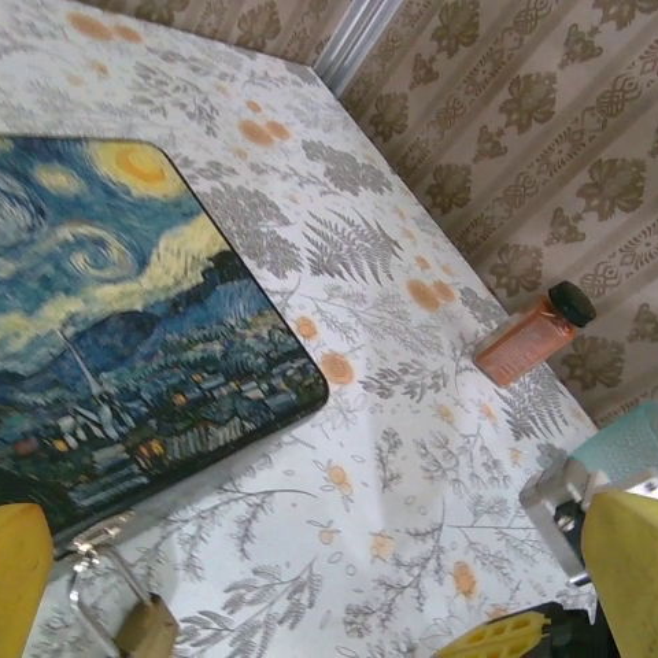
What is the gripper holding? Nothing that can be seen.
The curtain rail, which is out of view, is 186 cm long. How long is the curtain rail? The curtain rail is 186 cm long.
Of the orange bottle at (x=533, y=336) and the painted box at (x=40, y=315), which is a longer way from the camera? The orange bottle.
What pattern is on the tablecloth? It has grey leaves and sprigs with small orange flowers or fruits on a white background.
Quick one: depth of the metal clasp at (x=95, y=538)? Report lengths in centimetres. 17.1 cm.
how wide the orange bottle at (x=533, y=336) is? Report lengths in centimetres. 4.6 cm.
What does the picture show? A table with a floral cloth holds a flat item printed with a swirling night sky painting, a small orange bottle with a dark cap and some metal hardware, with patterned wallpaper behind and yellow gripper fingers at the edges.
